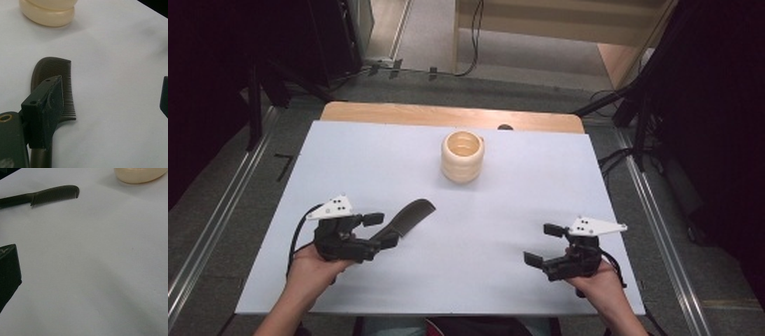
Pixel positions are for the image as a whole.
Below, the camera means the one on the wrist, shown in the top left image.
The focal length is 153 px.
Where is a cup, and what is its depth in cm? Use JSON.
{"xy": [47, 10], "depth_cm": 25.9}
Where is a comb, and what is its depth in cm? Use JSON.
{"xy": [49, 68], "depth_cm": 21.5}
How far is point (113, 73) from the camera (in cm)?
25.8
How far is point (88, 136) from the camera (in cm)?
17.6
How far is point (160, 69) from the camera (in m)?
0.31
